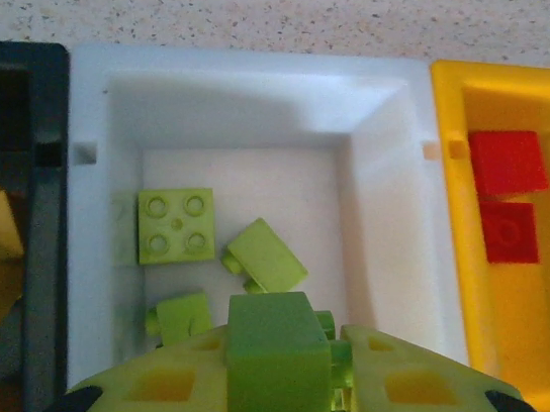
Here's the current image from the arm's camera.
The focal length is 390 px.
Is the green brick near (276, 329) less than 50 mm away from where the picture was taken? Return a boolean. False
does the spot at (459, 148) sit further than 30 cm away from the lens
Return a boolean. False
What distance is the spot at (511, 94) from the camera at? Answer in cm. About 15.0 cm.
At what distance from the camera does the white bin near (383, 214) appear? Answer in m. About 0.161 m.
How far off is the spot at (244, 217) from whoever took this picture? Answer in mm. About 197 mm.
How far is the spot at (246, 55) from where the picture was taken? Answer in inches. About 5.1 in.
